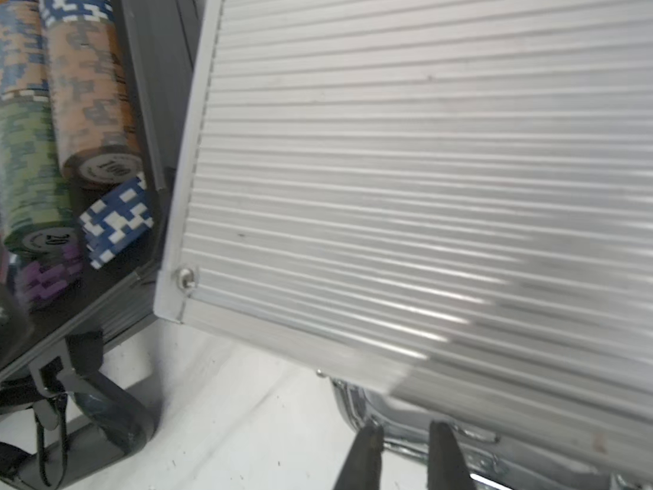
So how far away from us is pixel <366, 143> in this picture? Answer in centimetres. 11.3cm
What's the spatial distance between pixel <333, 406> and pixel <74, 67>? Answer in centimetres. 19.7cm
Tell me the distance from the viewpoint to pixel <376, 146>. Answer in centimetres. 11.1cm
